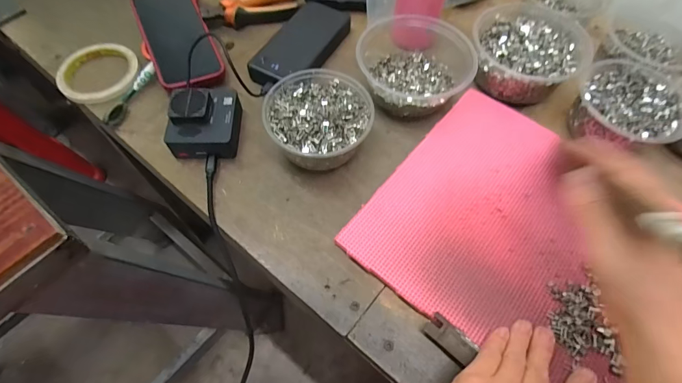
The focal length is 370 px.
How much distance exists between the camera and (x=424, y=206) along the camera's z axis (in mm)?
379

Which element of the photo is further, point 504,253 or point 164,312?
point 164,312

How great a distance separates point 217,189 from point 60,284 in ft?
0.844

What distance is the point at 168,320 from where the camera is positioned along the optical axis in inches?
27.16

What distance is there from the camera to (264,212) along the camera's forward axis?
0.390 m

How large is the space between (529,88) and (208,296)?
68.3 cm

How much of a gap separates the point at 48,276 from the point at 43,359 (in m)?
0.798

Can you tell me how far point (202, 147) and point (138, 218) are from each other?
0.679 m

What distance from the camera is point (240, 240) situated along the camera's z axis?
376 millimetres

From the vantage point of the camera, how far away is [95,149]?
1.275 metres

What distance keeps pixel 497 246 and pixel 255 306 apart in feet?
2.542

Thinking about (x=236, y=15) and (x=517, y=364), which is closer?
(x=517, y=364)

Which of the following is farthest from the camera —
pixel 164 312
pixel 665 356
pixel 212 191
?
pixel 164 312

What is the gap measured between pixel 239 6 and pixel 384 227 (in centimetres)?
37.7

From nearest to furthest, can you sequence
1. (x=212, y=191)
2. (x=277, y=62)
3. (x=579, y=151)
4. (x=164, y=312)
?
1. (x=579, y=151)
2. (x=212, y=191)
3. (x=277, y=62)
4. (x=164, y=312)

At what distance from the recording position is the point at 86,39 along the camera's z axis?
521 millimetres

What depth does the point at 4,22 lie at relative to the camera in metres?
0.496

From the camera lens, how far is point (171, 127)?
15.85 inches

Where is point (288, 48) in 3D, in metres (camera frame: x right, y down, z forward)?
(-0.068, -0.185, 0.473)

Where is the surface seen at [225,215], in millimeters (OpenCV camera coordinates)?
(-123, 26, 388)

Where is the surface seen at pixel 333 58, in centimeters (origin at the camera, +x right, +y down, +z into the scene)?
(-1.0, -18.4, 50.5)

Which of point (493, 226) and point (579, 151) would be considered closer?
point (579, 151)

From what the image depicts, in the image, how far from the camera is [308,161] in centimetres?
39.0
